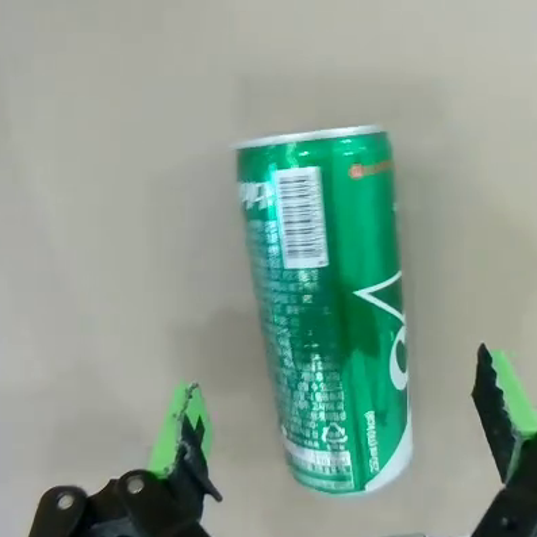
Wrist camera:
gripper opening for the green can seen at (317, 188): 4.7 cm
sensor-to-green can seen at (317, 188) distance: 14.3 cm
